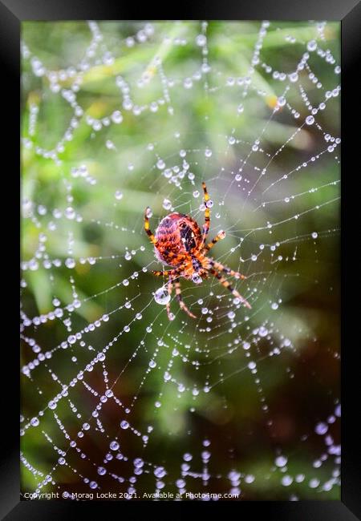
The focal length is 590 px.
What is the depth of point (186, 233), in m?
0.091
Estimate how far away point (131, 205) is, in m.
0.089
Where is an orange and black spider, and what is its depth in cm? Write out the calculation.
Location: (188, 252)
Endpoints: (148, 207), (247, 306)
Apparent span = √((247 - 148)² + (306 - 207)²) = 140 px
Physical span ≈ 2.2 cm
Depth = focal length · physical span / apparent span = 590 · 2.2 / 140 = 9.3 cm
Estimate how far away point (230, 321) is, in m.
0.096
